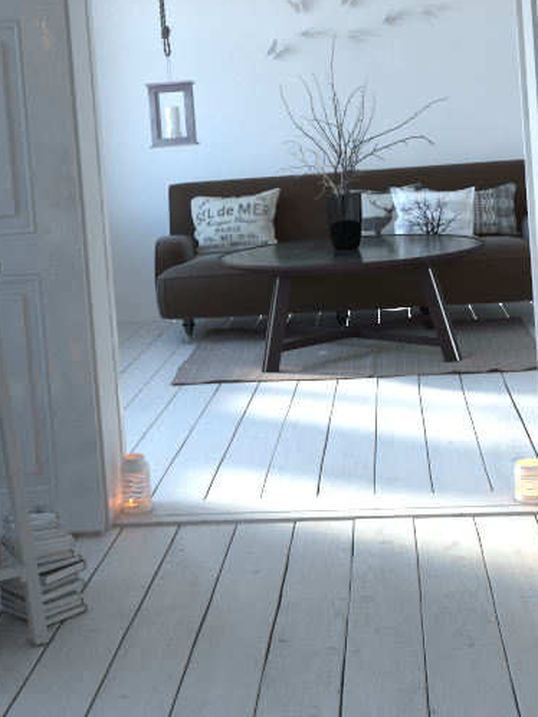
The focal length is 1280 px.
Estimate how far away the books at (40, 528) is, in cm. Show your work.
Opposite edges: (2, 534), (63, 522)
Actual span ≈ 15.0 cm
Span in pixels = sqrt((63 - 2)^2 + (534 - 522)^2) = 62 px
Depth = focal length * actual span / span in pixels = 1280 * 15.0 / 62 = 309.7 cm
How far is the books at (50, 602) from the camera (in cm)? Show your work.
Opposite edges: (0, 603), (85, 604)
Actual span ≈ 20.7 cm
Span in pixels = sqrt((85 - 0)^2 + (604 - 603)^2) = 85 px
Depth = focal length * actual span / span in pixels = 1280 * 20.7 / 85 = 311.7 cm
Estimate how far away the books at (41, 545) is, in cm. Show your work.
Opposite edges: (5, 544), (72, 537)
Actual span ≈ 16.5 cm
Span in pixels = sqrt((72 - 5)^2 + (544 - 537)^2) = 67 px
Depth = focal length * actual span / span in pixels = 1280 * 16.5 / 67 = 315.2 cm
